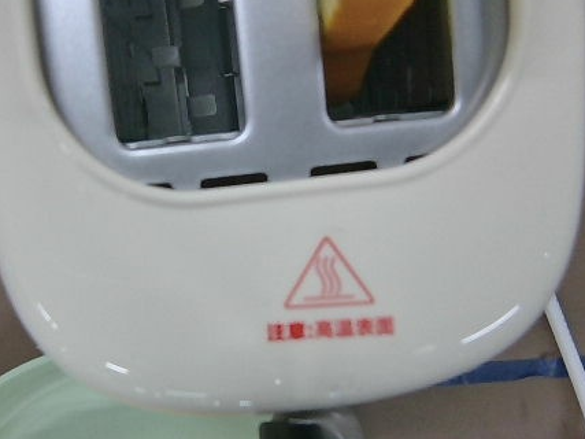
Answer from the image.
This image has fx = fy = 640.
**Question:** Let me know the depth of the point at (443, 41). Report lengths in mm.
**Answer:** 130

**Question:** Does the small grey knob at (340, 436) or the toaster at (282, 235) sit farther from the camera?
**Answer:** small grey knob

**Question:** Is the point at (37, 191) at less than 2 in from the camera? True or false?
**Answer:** false

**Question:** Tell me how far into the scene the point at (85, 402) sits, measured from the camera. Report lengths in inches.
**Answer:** 10.6

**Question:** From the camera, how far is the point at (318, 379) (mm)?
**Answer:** 126

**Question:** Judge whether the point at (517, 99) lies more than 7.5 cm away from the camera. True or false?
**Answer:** true

